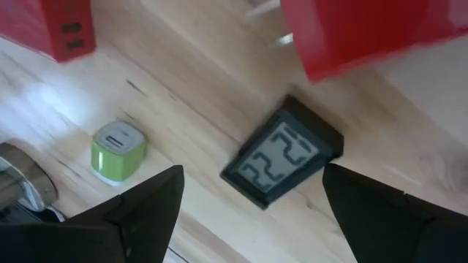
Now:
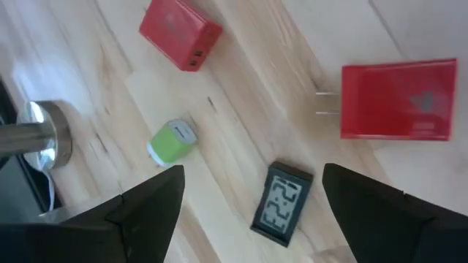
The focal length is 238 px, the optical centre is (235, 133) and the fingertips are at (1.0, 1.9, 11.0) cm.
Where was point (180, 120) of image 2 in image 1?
[114, 122]
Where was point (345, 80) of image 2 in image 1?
out of view
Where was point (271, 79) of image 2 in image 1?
[183, 19]
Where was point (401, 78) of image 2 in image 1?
out of view
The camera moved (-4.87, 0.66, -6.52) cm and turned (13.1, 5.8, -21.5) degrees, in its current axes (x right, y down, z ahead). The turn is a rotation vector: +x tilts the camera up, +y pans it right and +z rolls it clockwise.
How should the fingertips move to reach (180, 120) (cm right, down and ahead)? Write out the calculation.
In image 1: (114, 122)
Lens distortion: small
With the camera's turn undone = (114, 122) rotated by (-13.1, -5.8, 21.5) degrees = (86, 126)
Parallax in x = 86 − 180 = -94 px
Pixels from centre = 86 − 235 = -149 px
Depth = (focal length × move right − pixels from centre × move ahead) ÷ parallax = (238 × (-4.87) − (-149) × (-6.52)) ÷ (-94) = (-1159.06 − 971.48) ÷ (-94) = -2130.54 ÷ (-94) = 22.7 cm
Right of the camera = (x − centre x) × depth ÷ focal length = (180 − 235) × 22.7 ÷ 238 = -5.2 cm
Down from the camera = (y − centre y) × depth ÷ focal length = (120 − 133) × 22.7 ÷ 238 = -1.2 cm
Offset = (right, down, depth) − fingertips = (-5.2, -1.2, 22.7) − (1.0, 1.9, 11.0) = (-6.2, -3.1, 11.7) cm
Is that point where the fingertips would close? no
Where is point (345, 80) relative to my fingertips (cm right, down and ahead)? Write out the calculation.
In image 1: out of view, so can't triangulate
Depth ≈ 14.4 cm
Right of the camera = (x − centre x) × depth ÷ focal length = (345 − 235) × 14.4 ÷ 238 = 6.7 cm
Down from the camera = (y − centre y) × depth ÷ focal length = (80 − 133) × 14.4 ÷ 238 = -3.2 cm
Offset = (right, down, depth) − fingertips = (6.7, -3.2, 14.4) − (1.0, 1.9, 11.0) = (5.7, -5.1, 3.4) cm
Is that point where the fingertips would close? no
